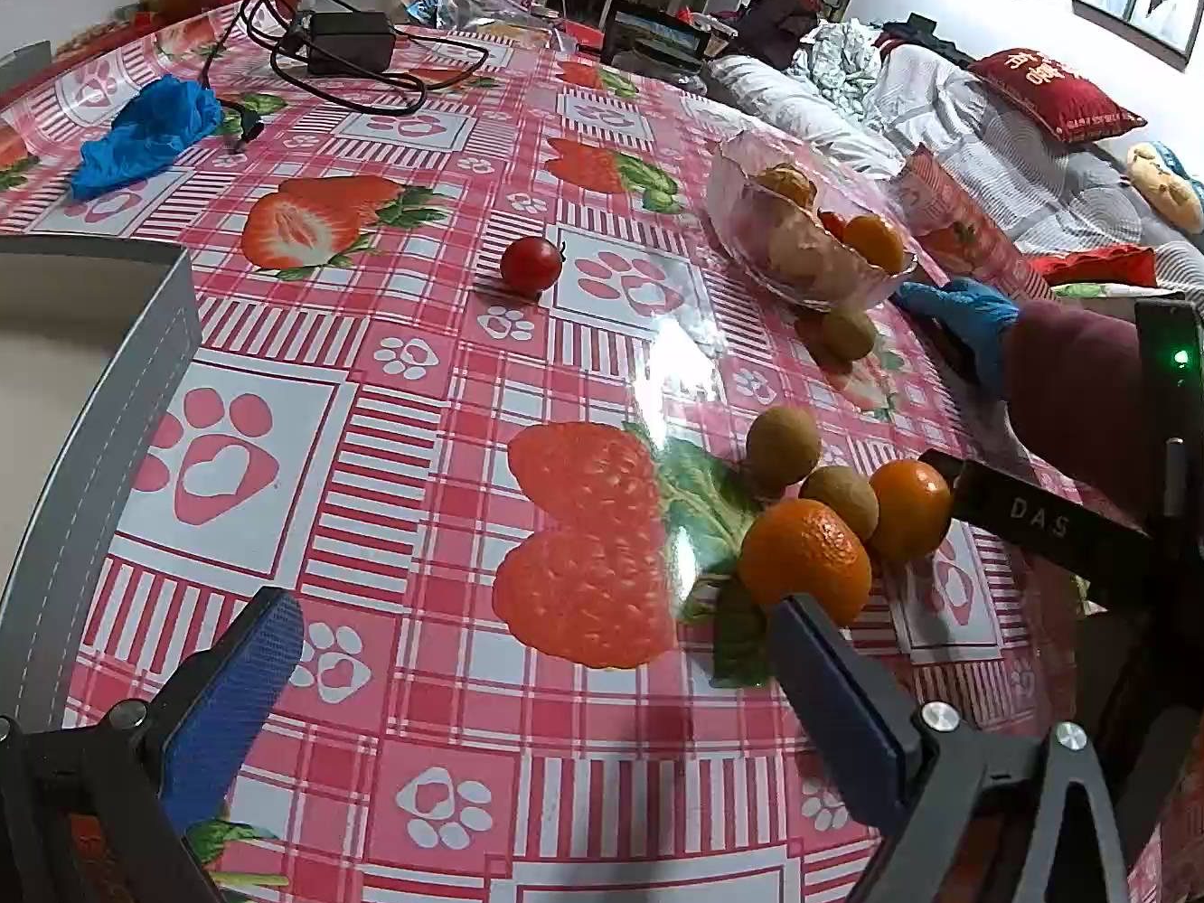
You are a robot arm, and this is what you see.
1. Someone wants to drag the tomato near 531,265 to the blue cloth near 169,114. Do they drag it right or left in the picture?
left
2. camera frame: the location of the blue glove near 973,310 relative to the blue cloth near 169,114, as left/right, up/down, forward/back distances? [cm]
right by 46.4, down by 9.0, forward by 5.3
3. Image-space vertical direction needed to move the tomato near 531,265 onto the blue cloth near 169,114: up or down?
up
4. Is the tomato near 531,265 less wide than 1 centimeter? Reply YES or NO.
NO
